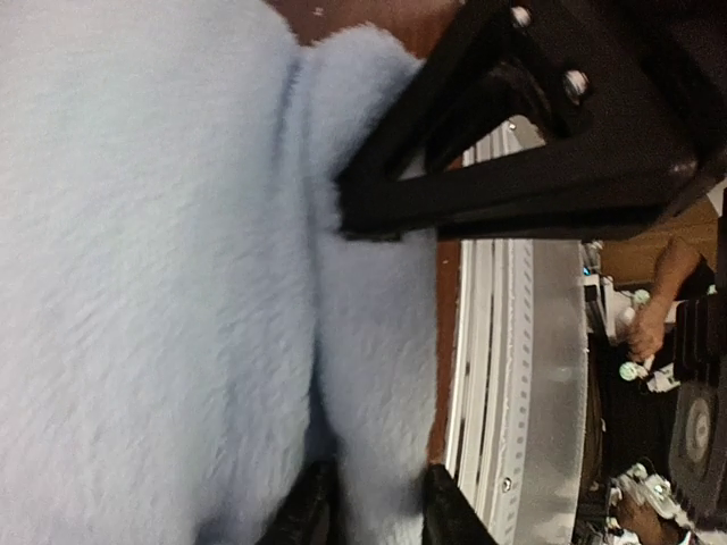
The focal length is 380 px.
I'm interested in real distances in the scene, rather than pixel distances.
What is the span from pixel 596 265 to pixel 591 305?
116mm

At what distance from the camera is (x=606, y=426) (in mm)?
713

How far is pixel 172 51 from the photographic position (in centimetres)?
7.0

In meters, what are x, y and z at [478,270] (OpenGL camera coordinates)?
(0.059, 0.007, -0.207)

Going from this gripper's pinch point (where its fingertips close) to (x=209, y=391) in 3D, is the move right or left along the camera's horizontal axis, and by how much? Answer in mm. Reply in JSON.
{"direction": "left", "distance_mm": 36}

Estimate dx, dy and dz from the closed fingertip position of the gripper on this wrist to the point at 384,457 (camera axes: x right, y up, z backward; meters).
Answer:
(0.002, 0.009, 0.003)

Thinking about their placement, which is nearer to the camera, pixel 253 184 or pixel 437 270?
pixel 253 184

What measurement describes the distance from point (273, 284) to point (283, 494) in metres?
0.052

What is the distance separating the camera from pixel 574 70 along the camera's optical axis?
0.198 ft

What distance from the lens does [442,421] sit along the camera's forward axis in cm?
16.1

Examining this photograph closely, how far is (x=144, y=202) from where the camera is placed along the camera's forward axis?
66 millimetres

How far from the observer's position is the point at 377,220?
0.090 metres

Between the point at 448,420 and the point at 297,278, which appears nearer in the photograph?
the point at 297,278

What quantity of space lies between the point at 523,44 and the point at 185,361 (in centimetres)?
10.1

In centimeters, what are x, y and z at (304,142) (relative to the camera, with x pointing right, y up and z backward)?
(-1.9, 3.9, -10.0)

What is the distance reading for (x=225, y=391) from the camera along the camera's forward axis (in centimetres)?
7.7

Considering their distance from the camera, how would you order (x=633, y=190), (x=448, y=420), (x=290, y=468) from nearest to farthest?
(x=633, y=190)
(x=290, y=468)
(x=448, y=420)

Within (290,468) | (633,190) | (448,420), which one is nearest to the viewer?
(633,190)

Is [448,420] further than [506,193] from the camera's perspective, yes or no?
Yes

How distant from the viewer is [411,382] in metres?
0.097

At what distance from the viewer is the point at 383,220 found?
0.089 m

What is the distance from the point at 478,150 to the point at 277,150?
17.7cm

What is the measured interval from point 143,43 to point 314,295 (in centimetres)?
7.6

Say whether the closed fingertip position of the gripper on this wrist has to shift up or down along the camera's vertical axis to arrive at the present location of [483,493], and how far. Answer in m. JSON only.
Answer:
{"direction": "down", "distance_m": 0.066}

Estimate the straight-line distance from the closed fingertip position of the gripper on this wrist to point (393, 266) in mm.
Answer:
58

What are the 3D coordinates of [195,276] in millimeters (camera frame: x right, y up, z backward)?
(-37, 2, -74)

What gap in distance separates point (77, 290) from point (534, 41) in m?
0.104
